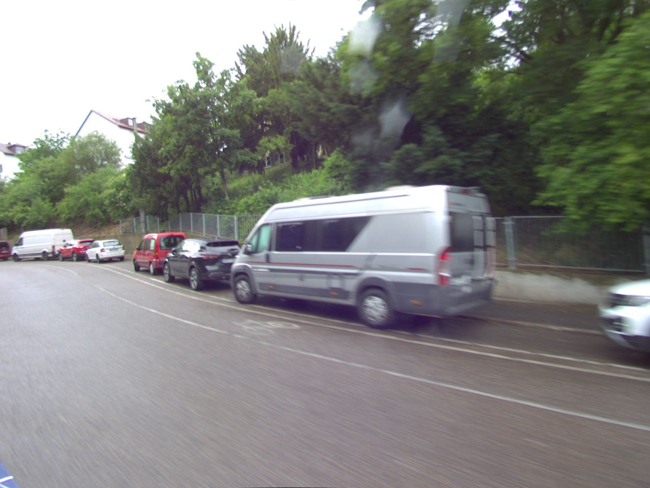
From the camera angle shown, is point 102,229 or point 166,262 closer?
point 166,262

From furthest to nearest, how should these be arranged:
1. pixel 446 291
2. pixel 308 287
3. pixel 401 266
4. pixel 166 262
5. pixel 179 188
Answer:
pixel 179 188
pixel 166 262
pixel 308 287
pixel 401 266
pixel 446 291

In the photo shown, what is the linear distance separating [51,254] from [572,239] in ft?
117

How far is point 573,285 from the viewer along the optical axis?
29.7ft

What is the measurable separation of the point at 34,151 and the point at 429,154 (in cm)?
6748

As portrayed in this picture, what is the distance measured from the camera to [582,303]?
29.4 ft

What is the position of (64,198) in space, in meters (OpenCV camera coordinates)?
(-29.89, -5.04, 44.35)

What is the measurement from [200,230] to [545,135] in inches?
804

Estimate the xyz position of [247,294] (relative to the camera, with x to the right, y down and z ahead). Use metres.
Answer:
(-1.95, 1.24, 10.07)

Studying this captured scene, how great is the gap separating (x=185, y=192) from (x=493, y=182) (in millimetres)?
19709

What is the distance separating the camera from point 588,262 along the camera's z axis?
9.82m

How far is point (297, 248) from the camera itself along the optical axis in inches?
347

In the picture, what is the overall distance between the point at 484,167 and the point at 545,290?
3224 mm

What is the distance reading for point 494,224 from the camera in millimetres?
7792

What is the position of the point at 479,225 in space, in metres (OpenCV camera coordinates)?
(2.69, -0.32, 7.36)

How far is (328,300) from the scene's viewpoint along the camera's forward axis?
823 cm

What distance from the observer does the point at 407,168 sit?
34.9ft

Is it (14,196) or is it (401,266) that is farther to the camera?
(14,196)

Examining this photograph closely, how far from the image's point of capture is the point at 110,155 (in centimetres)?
4543

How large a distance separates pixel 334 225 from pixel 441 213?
2226mm

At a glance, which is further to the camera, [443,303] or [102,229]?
[102,229]

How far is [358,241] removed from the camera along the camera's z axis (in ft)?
25.2

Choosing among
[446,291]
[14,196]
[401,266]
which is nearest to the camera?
[446,291]
